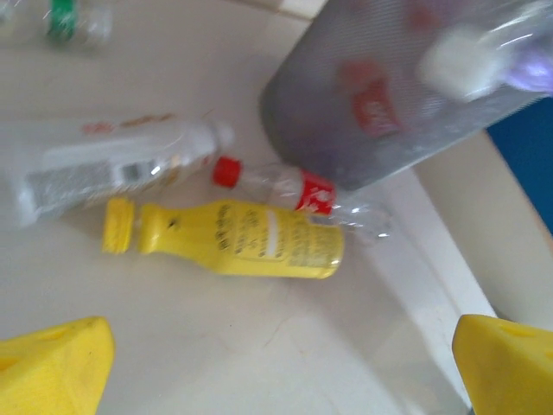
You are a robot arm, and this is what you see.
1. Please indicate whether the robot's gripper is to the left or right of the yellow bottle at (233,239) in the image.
right
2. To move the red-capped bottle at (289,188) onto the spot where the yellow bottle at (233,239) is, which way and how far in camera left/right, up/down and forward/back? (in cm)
left: 4.8; down: 4.5; back: 7.9
